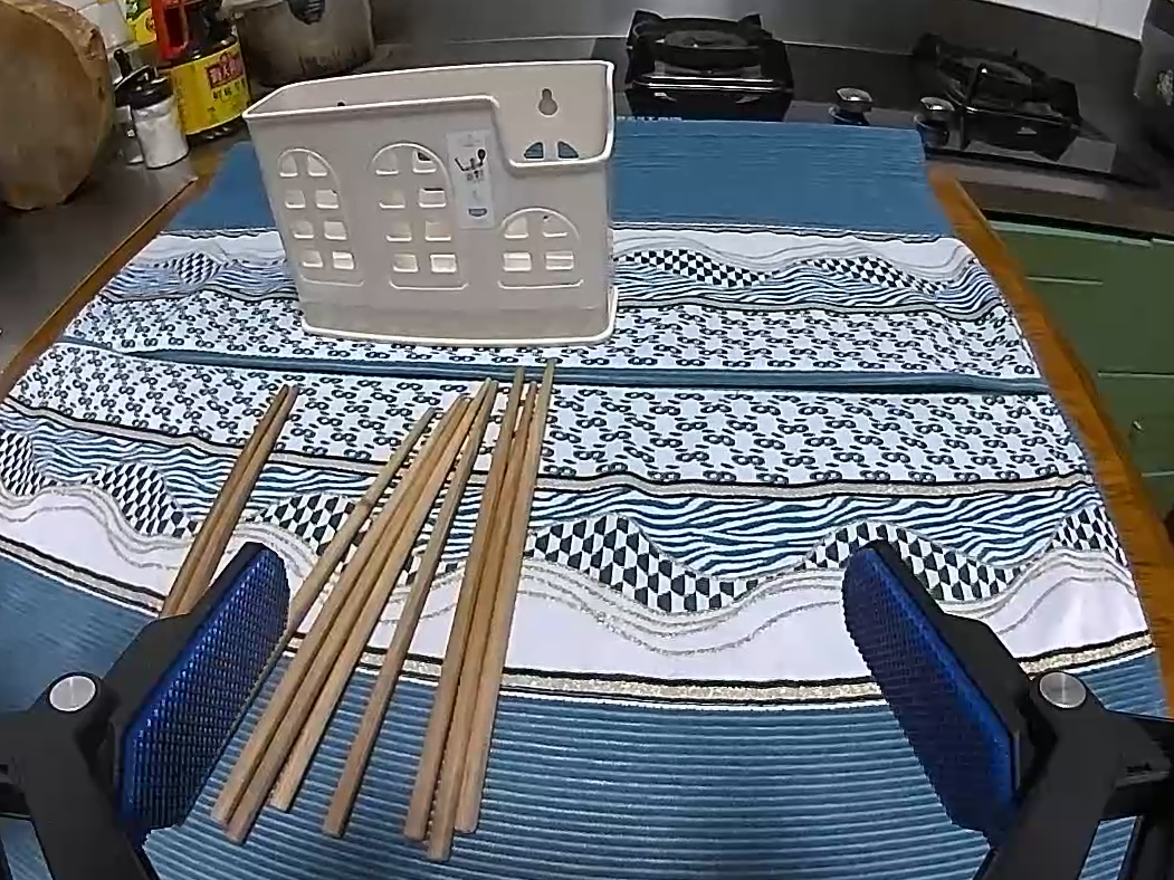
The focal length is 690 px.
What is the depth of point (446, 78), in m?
0.35
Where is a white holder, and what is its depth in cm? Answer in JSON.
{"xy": [435, 202], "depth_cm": 33.6}
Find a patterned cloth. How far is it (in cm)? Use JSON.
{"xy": [707, 797], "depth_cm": 19.7}
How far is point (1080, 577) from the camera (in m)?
0.23
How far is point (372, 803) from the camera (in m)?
0.20
